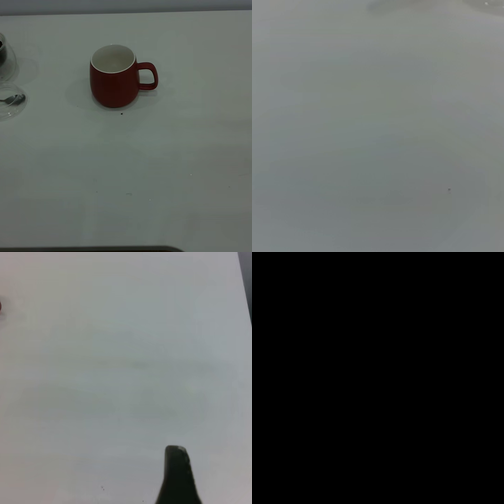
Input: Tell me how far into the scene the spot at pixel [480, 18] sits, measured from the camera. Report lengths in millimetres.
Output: 556mm
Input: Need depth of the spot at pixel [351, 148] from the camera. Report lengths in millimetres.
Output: 512mm
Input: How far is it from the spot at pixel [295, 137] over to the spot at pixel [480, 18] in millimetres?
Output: 158mm
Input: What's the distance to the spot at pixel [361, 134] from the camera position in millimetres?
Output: 517mm
